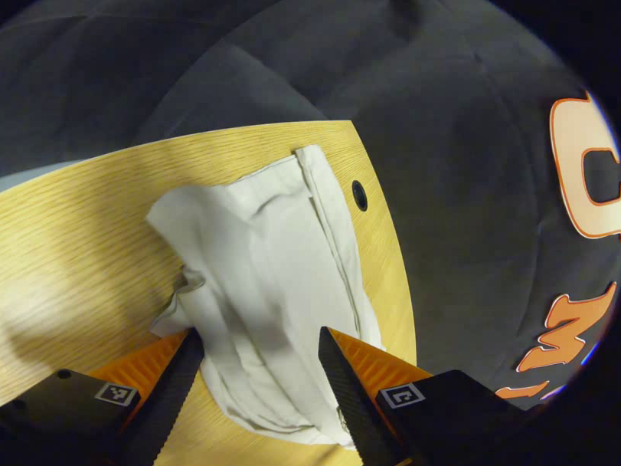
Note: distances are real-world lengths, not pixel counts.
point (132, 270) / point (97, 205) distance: 5 centimeters.
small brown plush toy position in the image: Not visible.
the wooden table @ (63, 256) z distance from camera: 8 centimeters.
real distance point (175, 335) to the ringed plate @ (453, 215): Ringed plate not visible.
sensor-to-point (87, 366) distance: 7 centimeters.
